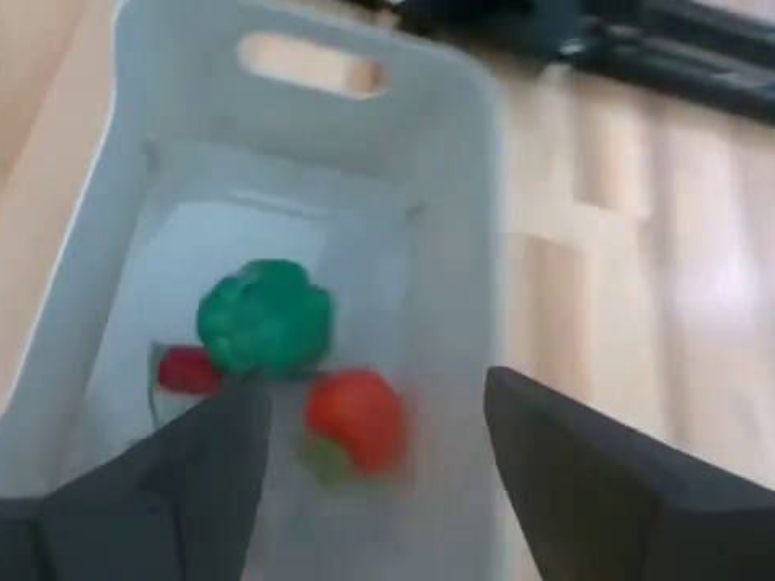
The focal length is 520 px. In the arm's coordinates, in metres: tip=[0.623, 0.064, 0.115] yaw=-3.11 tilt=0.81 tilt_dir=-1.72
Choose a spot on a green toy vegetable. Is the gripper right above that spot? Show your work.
Green toy vegetable: pixel (263, 315)
Spot straight below the gripper: (324, 443)
Gap right in the picture ≈ -0.024 m
Gap up in the picture ≈ 0.039 m
Picture right, in the arm's axes = (cos(yaw), sin(yaw)) = (cos(-3.11), sin(-3.11)) = (-1.000, -0.032)
Picture up, in the arm's axes = (-sin(yaw), cos(yaw)) = (0.032, -1.000)
Move = gap right · picture right + gap up · picture up = -0.024 · (-1.000, -0.032) + 0.039 · (0.032, -1.000) = (0.025, -0.038) m
Target = tip + move = (0.623, 0.064) + (0.025, -0.038) = (0.648, 0.026) m
Length of the move = √(0.025² + (-0.038)²) = 0.045 m
Lined up (within 0.02 m)? 0.045 ≥ 0.02, so no
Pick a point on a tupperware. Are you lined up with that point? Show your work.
Tupperware: pixel (462, 194)
Spot straight below the gripper: (324, 443)
Gap right in the picture ≈ 0.049 m
Gap up in the picture ≈ 0.093 m
Picture right, in the arm's axes = (cos(yaw), sin(yaw)) = (cos(-3.11), sin(-3.11)) = (-1.000, -0.032)
Picture up, in the arm's axes = (-sin(yaw), cos(yaw)) = (0.032, -1.000)
Move = gap right · picture right + gap up · picture up = 0.049 · (-1.000, -0.032) + 0.093 · (0.032, -1.000) = (-0.046, -0.095) m
Target = tip + move = (0.623, 0.064) + (-0.046, -0.095) = (0.577, -0.031) m
Length of the move = √((-0.046)² + (-0.095)²) = 0.106 m
Lined up (within 0.02 m)? 0.106 ≥ 0.02, so no
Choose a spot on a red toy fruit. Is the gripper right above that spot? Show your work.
Red toy fruit: pixel (357, 410)
Spot straight below the gripper: (324, 443)
Gap right in the picture ≈ 0.010 m
Gap up in the picture ≈ 0.010 m
Picture right, in the arm's axes = (cos(yaw), sin(yaw)) = (cos(-3.11), sin(-3.11)) = (-1.000, -0.032)
Picture up, in the arm's axes = (-sin(yaw), cos(yaw)) = (0.032, -1.000)
Move = gap right · picture right + gap up · picture up = 0.010 · (-1.000, -0.032) + 0.010 · (0.032, -1.000) = (-0.010, -0.010) m
Target = tip + move = (0.623, 0.064) + (-0.010, -0.010) = (0.613, 0.054) m
Length of the move = √((-0.010)² + (-0.010)²) = 0.014 m
Lined up (within 0.02 m)? 0.014 < 0.02, so yes
